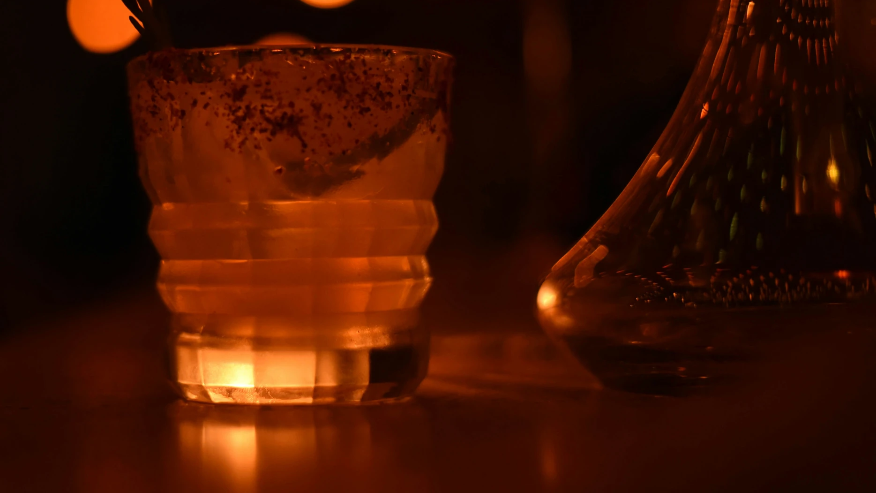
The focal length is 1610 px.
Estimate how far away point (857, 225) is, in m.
0.43
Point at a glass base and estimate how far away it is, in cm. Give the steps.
Position in the image: (299, 357)
Opposite edges: (169, 359), (427, 357)
Span in the image = sqrt((427 - 169)**2 + (359 - 357)**2) = 258 px
Real span ~ 6.9 cm
Depth = focal length * real span / span in the image = 1610 * 6.9 / 258 = 43.1 cm
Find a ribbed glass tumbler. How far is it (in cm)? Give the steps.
Position in the image: (294, 215)
Opposite edges: (284, 49), (303, 403)
Span in the image = sqrt((303 - 284)**2 + (403 - 49)**2) = 355 px
Real span ~ 9.5 cm
Depth = focal length * real span / span in the image = 1610 * 9.5 / 355 = 43.1 cm
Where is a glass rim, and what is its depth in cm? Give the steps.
Position in the image: (305, 49)
Opposite edges: (131, 60), (450, 54)
Span in the image = sqrt((450 - 131)**2 + (60 - 54)**2) = 319 px
Real span ~ 8.5 cm
Depth = focal length * real span / span in the image = 1610 * 8.5 / 319 = 42.9 cm
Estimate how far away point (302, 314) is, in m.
0.43
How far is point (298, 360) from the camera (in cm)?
42.6
